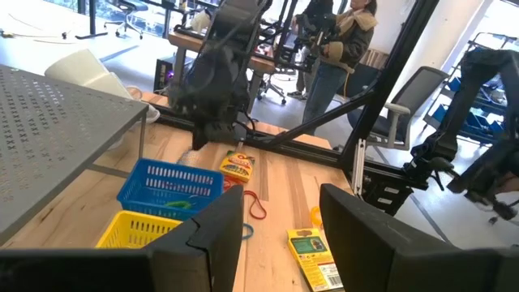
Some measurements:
Query: Which half of the picture (right or left) would you mask so that the part of the blue bin near (x=163, y=182) disappears?
Result: left
Query: Which side of the yellow basket near (x=135, y=228) would you tap to send it away from the middle of the picture, left or right?
Result: right
